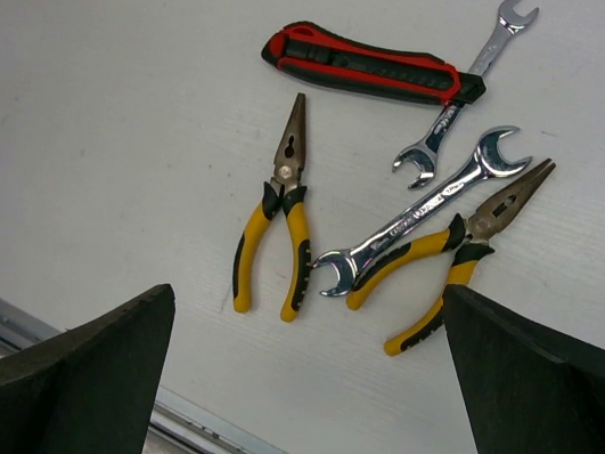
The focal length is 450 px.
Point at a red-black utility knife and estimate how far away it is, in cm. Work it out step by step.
Location: (323, 58)
Edge pixels: (268, 41), (478, 96)
Apparent size = sqrt((478 - 268)^2 + (96 - 41)^2) = 217 px
True size: about 15.4 cm
Depth = focal length * true size / apparent size = 450 * 15.4 / 217 = 31.9 cm
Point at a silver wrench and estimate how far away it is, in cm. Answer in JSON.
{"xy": [422, 153], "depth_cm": 30.7}
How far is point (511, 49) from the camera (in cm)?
30.0
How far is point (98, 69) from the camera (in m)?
0.382
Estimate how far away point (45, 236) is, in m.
0.383
